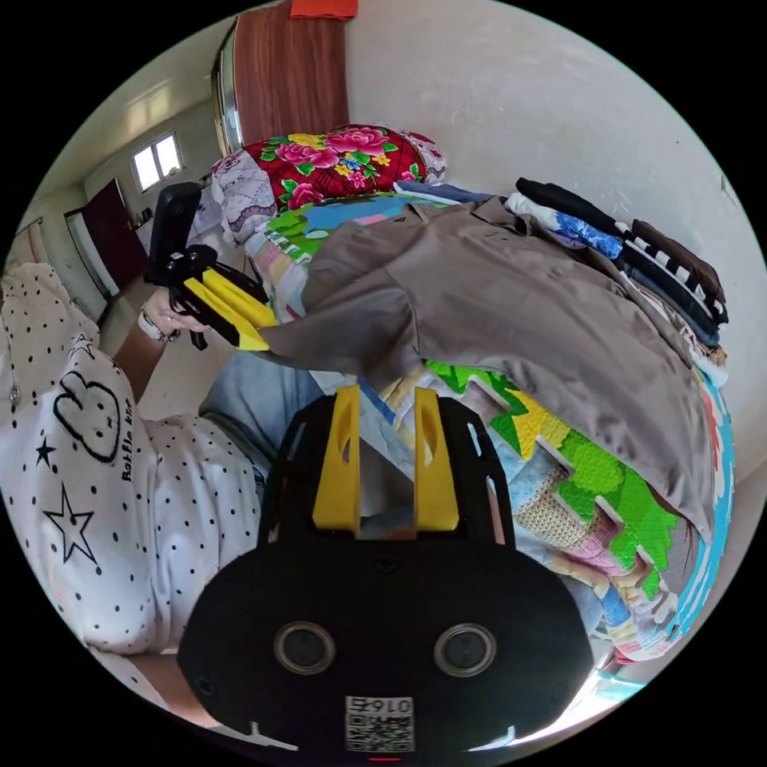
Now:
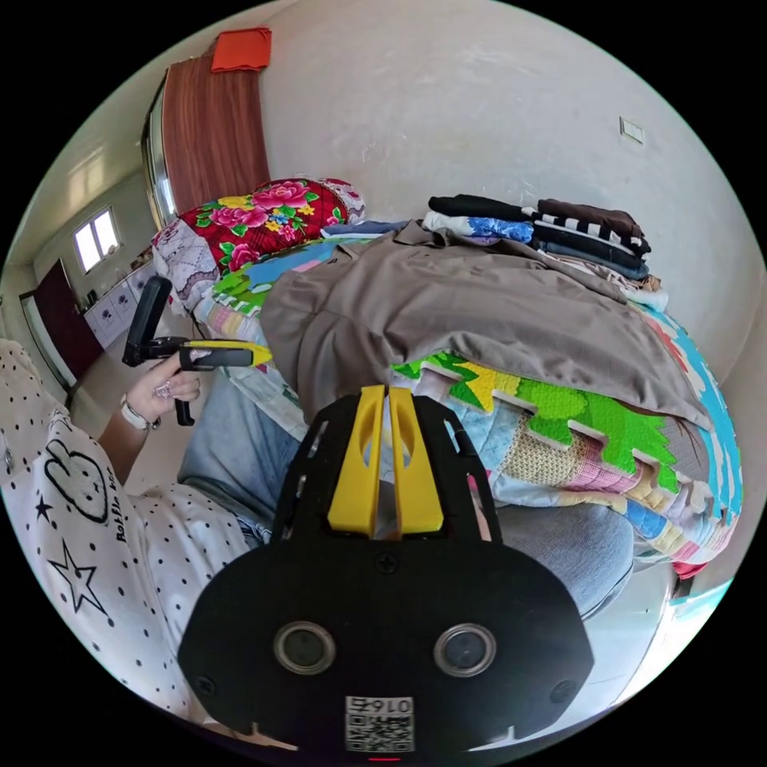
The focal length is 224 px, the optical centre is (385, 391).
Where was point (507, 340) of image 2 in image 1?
[568, 376]
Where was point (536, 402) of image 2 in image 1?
[576, 464]
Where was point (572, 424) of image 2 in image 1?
[599, 500]
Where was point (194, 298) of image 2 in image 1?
[246, 231]
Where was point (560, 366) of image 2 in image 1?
[612, 427]
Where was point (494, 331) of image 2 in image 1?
[557, 358]
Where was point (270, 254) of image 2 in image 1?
[335, 198]
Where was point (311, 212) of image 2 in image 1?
[387, 163]
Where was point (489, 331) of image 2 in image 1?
[552, 357]
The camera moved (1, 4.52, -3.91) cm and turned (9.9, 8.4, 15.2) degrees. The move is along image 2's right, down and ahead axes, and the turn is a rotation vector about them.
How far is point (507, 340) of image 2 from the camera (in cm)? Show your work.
Same point in image 1: (568, 376)
Lens distortion: too large to triangulate
Depth by eye ≈ 31.5 cm
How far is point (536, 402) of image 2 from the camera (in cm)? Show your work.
Same point in image 1: (576, 464)
Lens distortion: too large to triangulate
Depth by eye ≈ 24.4 cm
